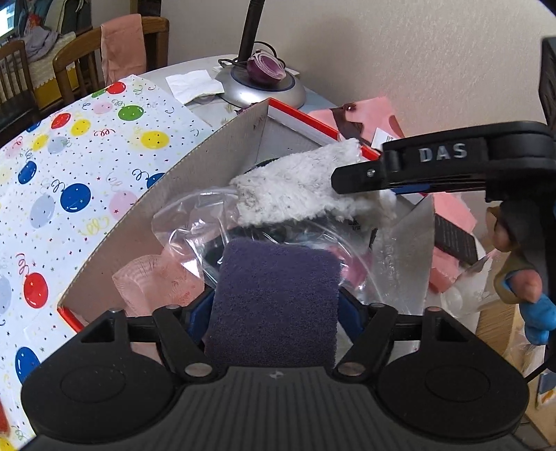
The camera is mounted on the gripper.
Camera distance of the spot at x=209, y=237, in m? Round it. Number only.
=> 0.17
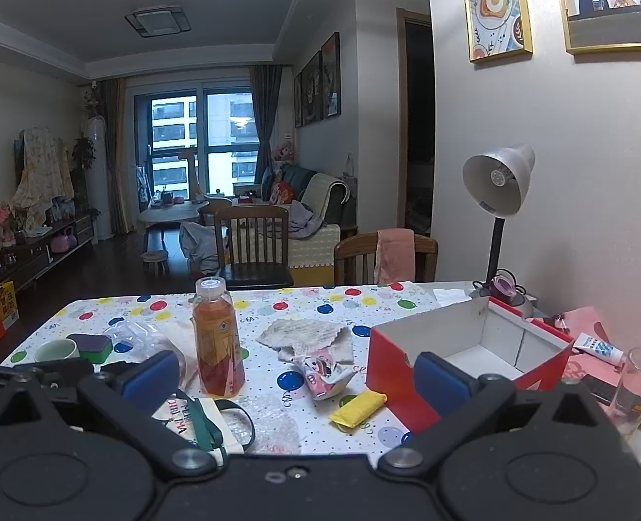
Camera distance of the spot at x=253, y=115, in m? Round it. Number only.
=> 4.85
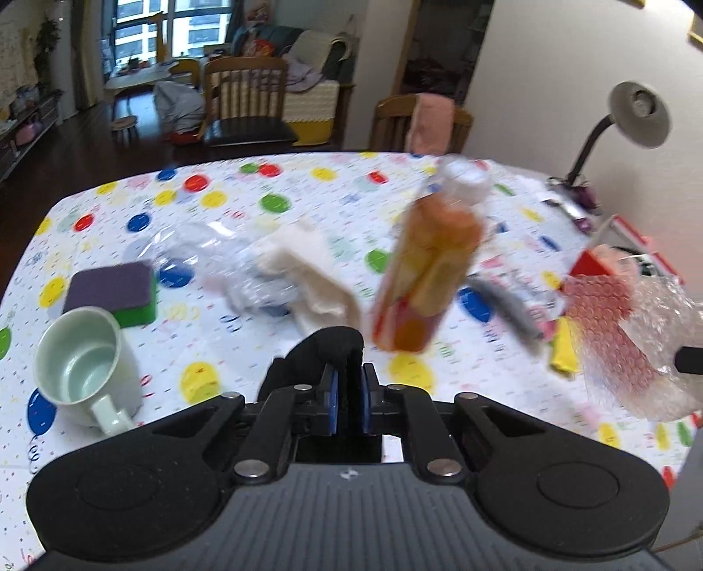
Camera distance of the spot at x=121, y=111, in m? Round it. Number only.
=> 2.31
